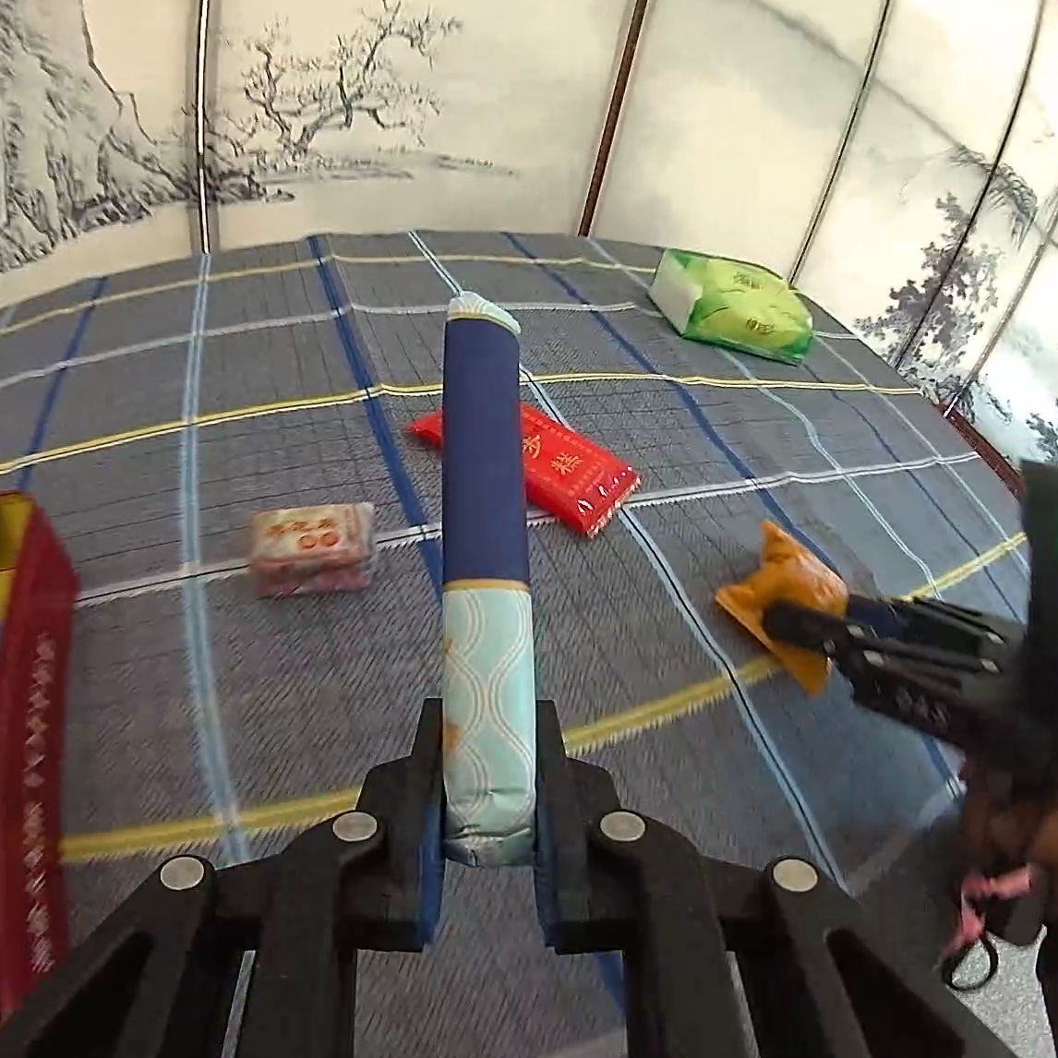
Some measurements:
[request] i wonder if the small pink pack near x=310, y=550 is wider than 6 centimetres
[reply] nope
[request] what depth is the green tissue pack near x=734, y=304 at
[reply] approx. 0.404 metres
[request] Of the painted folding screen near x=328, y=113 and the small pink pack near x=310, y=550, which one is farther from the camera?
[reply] the painted folding screen
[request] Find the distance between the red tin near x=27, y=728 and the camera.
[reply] approx. 0.138 metres
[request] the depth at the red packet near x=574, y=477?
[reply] approx. 0.274 metres
